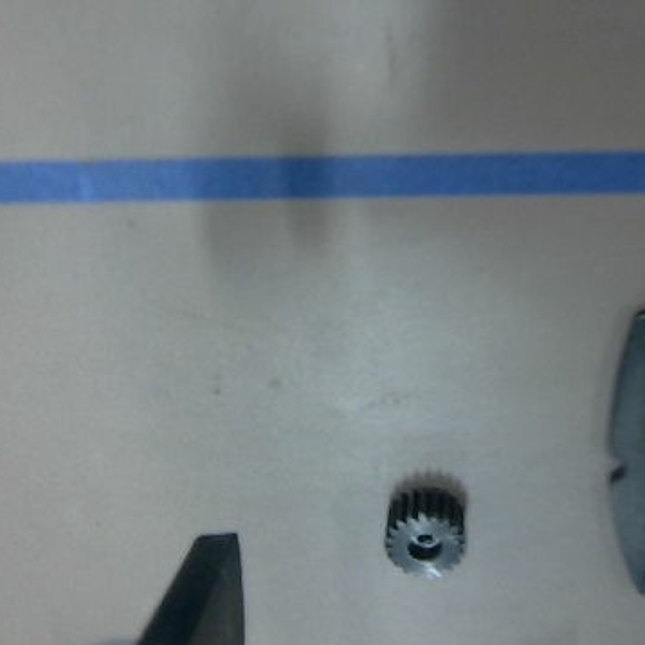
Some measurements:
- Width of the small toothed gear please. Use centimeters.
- About 2.0 cm
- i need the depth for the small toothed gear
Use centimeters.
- About 21.7 cm
